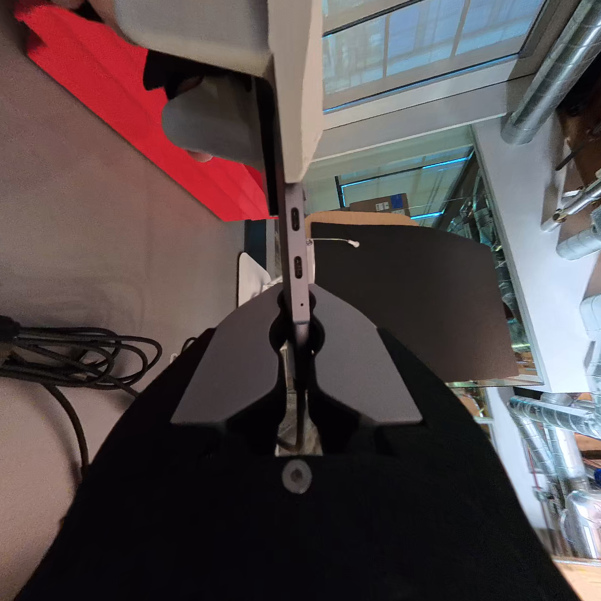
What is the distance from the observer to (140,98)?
210 millimetres

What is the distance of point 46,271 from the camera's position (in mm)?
183

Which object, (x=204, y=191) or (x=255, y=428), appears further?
(x=204, y=191)

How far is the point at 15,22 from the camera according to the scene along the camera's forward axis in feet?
0.592

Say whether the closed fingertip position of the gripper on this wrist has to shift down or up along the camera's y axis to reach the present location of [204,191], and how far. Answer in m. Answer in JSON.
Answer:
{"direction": "up", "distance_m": 0.142}

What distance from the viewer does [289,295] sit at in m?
0.103

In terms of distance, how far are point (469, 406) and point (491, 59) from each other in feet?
14.353

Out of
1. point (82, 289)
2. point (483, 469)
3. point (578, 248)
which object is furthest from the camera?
point (578, 248)

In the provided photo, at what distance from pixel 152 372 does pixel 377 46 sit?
11.501 ft

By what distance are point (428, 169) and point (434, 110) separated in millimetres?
1339

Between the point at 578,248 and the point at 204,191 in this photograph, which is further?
the point at 578,248

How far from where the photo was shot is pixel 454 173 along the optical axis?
420.8cm

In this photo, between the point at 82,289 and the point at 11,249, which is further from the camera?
the point at 82,289

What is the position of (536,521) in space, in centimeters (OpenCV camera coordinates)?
(275.1, 258.0, 294.1)

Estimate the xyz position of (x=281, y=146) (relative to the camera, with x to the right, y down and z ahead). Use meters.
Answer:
(-0.006, -0.050, 0.082)

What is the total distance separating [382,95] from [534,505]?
199.92 inches

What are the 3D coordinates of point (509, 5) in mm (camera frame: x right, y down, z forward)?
(1854, -2615, 2237)

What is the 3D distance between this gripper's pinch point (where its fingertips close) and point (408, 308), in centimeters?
35.4

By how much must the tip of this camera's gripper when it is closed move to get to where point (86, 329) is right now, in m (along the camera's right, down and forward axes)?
(-0.155, 0.027, 0.039)

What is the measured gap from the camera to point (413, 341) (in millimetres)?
426

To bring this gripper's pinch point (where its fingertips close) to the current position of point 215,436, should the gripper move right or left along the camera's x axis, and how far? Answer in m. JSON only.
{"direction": "left", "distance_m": 0.019}

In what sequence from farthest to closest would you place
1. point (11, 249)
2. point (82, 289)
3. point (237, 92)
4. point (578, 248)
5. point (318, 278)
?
point (578, 248) > point (318, 278) > point (82, 289) > point (11, 249) > point (237, 92)

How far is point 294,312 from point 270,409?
0.134 ft

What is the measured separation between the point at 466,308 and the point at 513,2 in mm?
3519

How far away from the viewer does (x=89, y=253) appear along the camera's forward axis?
213mm

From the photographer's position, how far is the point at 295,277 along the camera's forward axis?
0.327 ft

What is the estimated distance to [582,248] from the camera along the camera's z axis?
215.4cm
